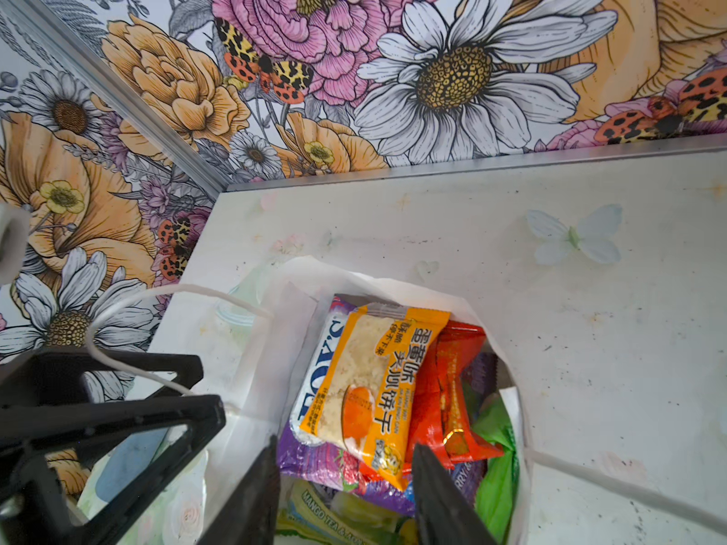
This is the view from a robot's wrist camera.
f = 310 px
Tell which is farther away: the spot at pixel [327, 484] or the spot at pixel [599, 232]. -> The spot at pixel [599, 232].
How far into the scene is the spot at pixel [704, 281], counting from the camera? -> About 35.1 centimeters from the camera.
Estimate the true distance between the spot at pixel [617, 364] and the spot at pixel [525, 98]. -> Roughly 33.4 centimeters.
Between the spot at pixel [99, 190] and the spot at pixel [617, 364], which is nearer the lens? -> Should be the spot at pixel [617, 364].
Quick one: the spot at pixel [525, 98] or the spot at pixel [403, 429], which is farther out from the camera? -> The spot at pixel [525, 98] is more distant.
